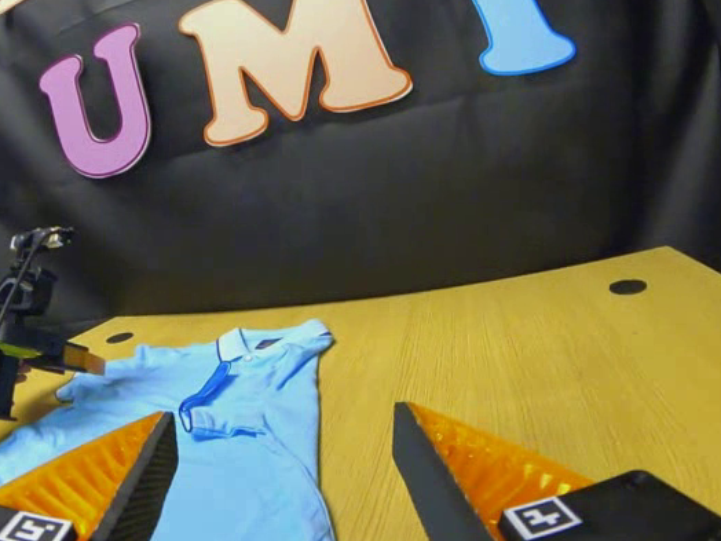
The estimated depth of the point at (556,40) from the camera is 57.5 cm.
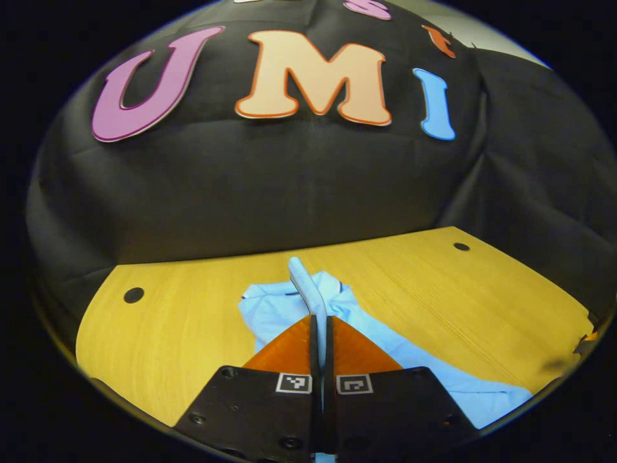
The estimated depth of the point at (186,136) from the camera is 27.9 cm.
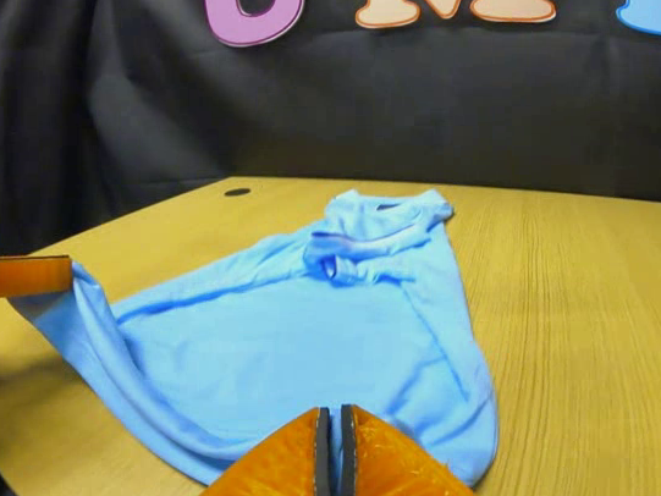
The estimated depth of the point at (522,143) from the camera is 59.7 cm.
